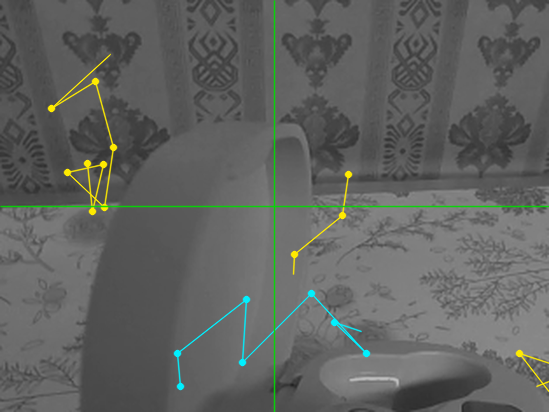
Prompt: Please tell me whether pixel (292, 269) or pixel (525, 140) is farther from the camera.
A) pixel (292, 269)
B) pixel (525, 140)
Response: B

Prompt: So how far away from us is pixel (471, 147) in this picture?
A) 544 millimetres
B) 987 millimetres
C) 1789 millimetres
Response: A

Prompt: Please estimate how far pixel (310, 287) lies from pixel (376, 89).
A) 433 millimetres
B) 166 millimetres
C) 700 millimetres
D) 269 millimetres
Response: B

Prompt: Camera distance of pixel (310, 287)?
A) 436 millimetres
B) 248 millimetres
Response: A

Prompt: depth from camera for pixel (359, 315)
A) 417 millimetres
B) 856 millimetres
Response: A

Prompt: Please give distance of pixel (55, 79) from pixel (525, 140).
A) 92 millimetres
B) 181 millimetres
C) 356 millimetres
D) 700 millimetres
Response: C

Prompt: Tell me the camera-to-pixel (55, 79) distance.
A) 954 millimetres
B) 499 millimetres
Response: B

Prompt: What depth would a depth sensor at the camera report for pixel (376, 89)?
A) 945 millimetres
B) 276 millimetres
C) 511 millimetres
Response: C

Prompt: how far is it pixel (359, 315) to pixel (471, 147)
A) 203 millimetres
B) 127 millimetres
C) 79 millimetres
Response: A

